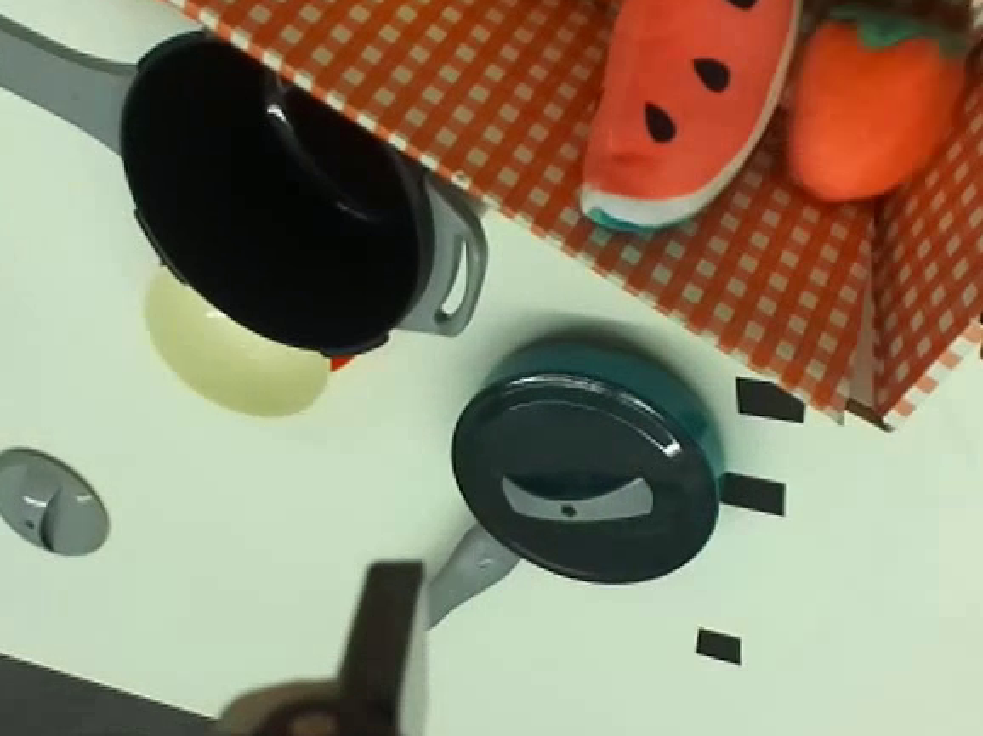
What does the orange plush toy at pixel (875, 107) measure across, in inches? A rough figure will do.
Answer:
2in
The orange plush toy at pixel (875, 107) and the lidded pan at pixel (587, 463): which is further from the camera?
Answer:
The lidded pan is more distant.
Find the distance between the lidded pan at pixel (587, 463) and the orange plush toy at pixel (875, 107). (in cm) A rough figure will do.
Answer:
19cm or so.
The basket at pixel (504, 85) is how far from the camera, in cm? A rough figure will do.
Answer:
Maybe 39cm.
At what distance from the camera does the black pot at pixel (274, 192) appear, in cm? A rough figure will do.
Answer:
About 47cm from the camera.
